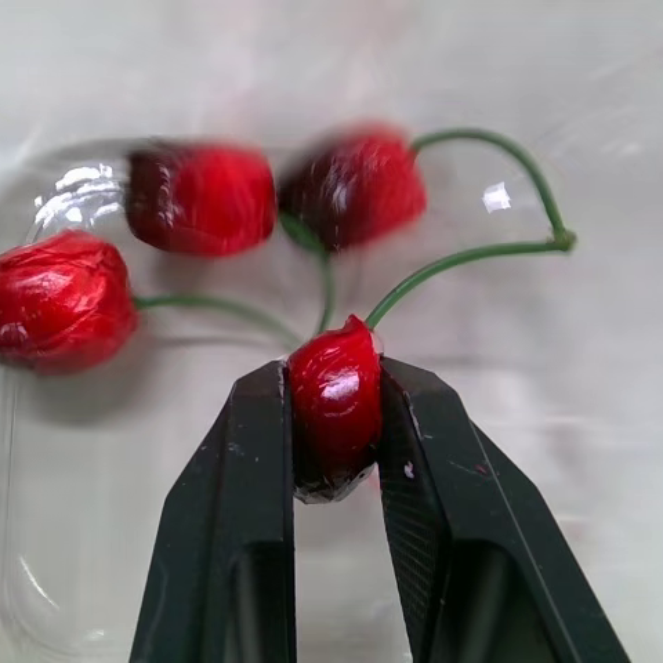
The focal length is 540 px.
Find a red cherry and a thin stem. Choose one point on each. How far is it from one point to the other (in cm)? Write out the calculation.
Red cherry: pixel (49, 310), depth ≈ 10.5 cm
Thin stem: pixel (239, 310), depth ≈ 13.0 cm
Gap in the image plane ≈ 3.5 cm
Depth gap = 13.0 - 10.5 = 2.5 cm
Distance = √(gap in the image plane² + depth gap²) = √(3.5² + 2.5²) = 4.3 cm
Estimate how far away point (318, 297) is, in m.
0.131
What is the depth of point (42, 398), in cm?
12.4
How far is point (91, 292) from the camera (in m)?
0.109
